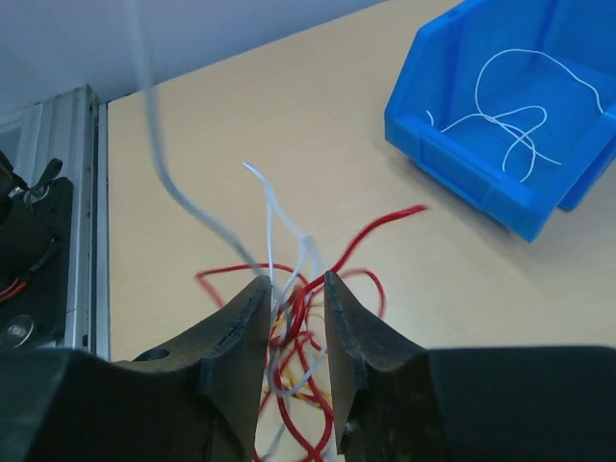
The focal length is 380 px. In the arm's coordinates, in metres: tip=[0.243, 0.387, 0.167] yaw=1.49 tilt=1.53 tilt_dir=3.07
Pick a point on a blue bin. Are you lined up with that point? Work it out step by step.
Blue bin: pixel (574, 31)
Going straight down, the gripper lands at: (336, 384)
Offset right in the picture ≈ 0.254 m
Offset up in the picture ≈ 0.304 m
Picture right, in the arm's axes = (cos(yaw), sin(yaw)) = (cos(1.49), sin(1.49)) = (0.081, 0.997)
Picture up, in the arm's axes = (-sin(yaw), cos(yaw)) = (-0.997, 0.081)
Move = offset right · picture right + offset up · picture up = 0.254 · (0.081, 0.997) + 0.304 · (-0.997, 0.081) = (-0.283, 0.278) m
Goal = tip + move = (0.243, 0.387) + (-0.283, 0.278) = (-0.040, 0.665) m
Distance to move = √((-0.283)² + 0.278²) = 0.397 m
Lined up (within 0.02 m)? 0.397 ≥ 0.02, so no
